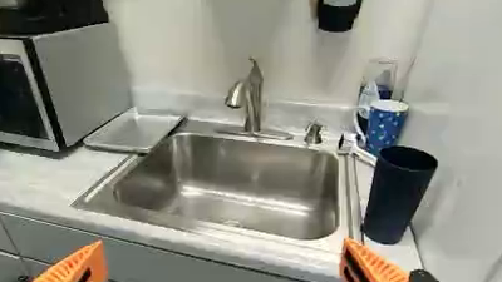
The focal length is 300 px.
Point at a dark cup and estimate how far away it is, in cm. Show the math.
Position in the image: (385, 209)
Edges: (370, 237), (414, 149)
Span in the image = sqrt((414 - 370)**2 + (237 - 149)**2) = 98 px
Physical span ~ 17.7 cm
Depth = focal length * physical span / span in the image = 300 * 17.7 / 98 = 54.2 cm
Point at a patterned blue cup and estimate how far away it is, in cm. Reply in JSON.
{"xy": [388, 114], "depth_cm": 75.0}
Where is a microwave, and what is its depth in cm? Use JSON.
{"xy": [48, 89], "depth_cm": 76.1}
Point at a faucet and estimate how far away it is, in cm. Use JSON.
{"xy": [242, 95], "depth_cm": 72.4}
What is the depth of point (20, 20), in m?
0.745
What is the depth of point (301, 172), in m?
0.920
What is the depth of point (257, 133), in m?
0.957
